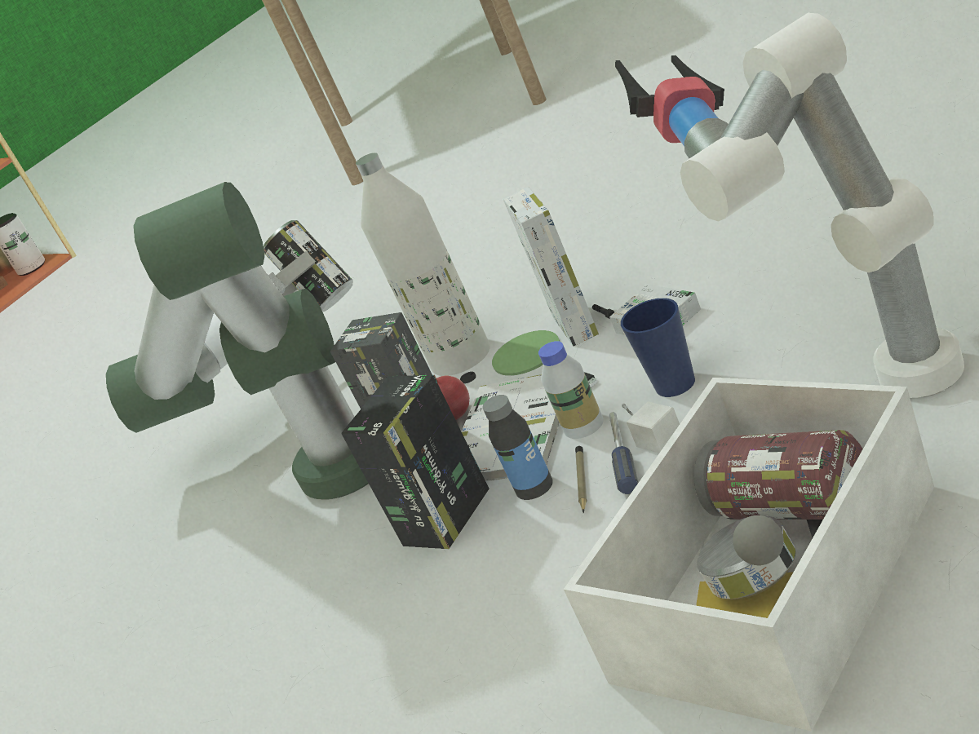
### Checking: how far is the cup at <660, 345> from my camera right now?
1.48 meters

### How far does the cup at <660, 345> sit from the jar at <774, 474>?
0.33 meters

### Say the depth of the box at <551, 265>.
1.65 meters

### Now find how far the box at <551, 265> is from the can at <737, 572>.
0.61 meters

### Compare the depth of the can at <737, 572> and the surface at <316, 466>; which is closer to the camera?
the can at <737, 572>

